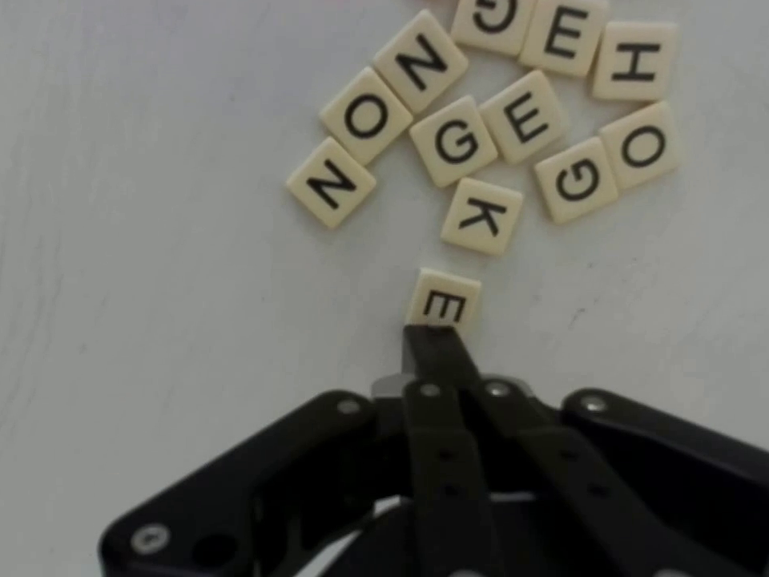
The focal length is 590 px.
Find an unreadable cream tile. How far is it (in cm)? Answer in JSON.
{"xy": [450, 137], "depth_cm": 16.0}
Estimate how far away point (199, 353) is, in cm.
18.6
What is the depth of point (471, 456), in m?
0.098
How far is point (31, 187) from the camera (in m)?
0.170
